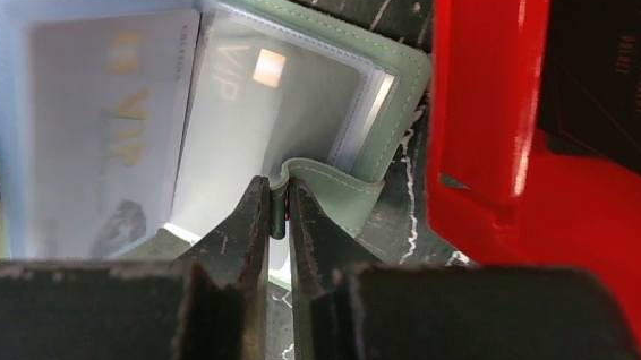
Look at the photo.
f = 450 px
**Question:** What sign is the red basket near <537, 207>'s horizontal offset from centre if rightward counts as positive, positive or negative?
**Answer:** Positive

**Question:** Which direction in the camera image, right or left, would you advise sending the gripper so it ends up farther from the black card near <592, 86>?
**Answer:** Left

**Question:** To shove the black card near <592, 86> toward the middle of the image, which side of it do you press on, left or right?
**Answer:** Right

